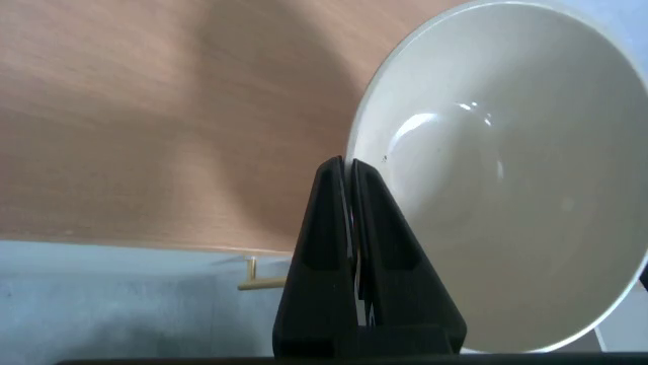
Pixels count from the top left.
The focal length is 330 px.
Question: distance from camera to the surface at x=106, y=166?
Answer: 12.1cm

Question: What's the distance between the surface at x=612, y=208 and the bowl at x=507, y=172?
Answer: 4.7cm

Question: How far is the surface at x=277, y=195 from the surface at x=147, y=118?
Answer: 6.7cm

